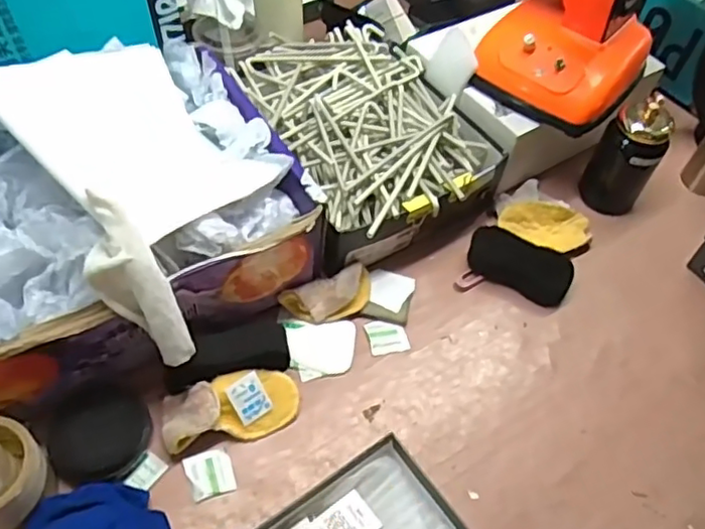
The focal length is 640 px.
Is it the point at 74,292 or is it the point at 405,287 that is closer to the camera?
the point at 74,292

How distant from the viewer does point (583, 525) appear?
61.5 centimetres

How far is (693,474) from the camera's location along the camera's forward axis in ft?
2.146

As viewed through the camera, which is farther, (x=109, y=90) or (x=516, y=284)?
(x=516, y=284)

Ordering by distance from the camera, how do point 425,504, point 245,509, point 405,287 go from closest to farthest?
point 425,504, point 245,509, point 405,287

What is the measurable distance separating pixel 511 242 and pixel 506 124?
146mm

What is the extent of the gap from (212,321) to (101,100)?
25.6 centimetres

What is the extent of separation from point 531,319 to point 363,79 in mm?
371

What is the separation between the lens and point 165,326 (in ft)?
1.852

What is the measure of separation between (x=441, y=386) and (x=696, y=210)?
0.463 metres

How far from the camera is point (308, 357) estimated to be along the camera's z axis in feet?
2.288

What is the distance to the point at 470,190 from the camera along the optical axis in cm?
78.8

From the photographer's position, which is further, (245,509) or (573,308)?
(573,308)

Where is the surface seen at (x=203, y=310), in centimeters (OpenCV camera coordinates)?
(-15.2, 4.7, 65.6)

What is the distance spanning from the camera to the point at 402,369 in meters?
0.708

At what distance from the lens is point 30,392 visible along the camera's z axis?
595mm

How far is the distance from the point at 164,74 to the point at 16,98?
168mm

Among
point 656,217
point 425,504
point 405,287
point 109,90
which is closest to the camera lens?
point 425,504

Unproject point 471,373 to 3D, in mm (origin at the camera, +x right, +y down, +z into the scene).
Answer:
(132, 120, 707)

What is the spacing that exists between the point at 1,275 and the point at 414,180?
43.4cm

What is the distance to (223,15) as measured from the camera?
84.0cm

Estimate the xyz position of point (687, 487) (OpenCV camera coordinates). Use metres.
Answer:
(0.338, 0.225, 0.644)

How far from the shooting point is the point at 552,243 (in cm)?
81.8
